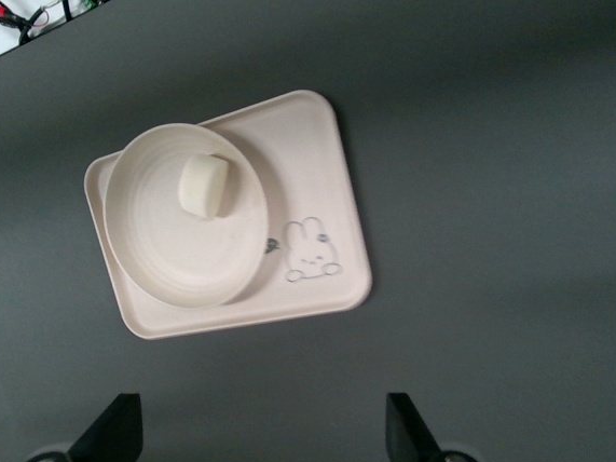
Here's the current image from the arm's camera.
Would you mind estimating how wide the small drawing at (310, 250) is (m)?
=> 0.049 metres
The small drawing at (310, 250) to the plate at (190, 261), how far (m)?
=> 0.139 metres
